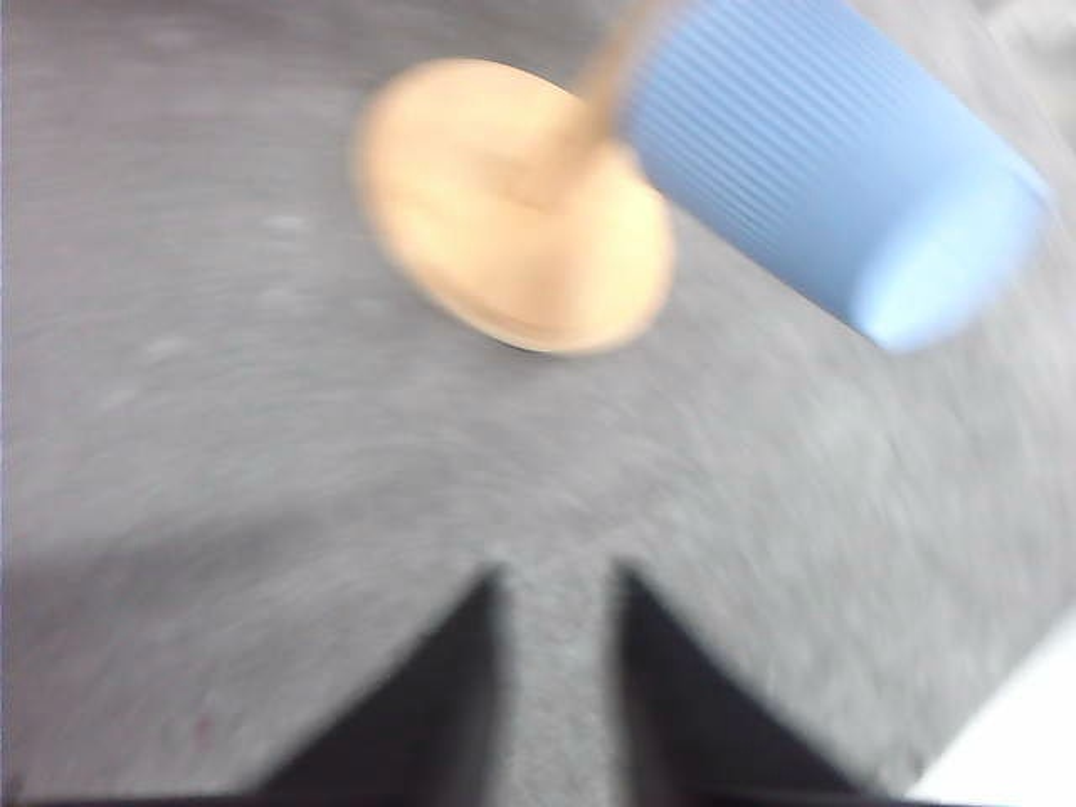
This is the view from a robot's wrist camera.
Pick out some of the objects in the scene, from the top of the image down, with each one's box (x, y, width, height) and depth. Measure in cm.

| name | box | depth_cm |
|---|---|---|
| blue paper towel roll | [619, 0, 430, 350] | 18.7 |
| wooden paper towel holder | [351, 2, 323, 351] | 33.2 |

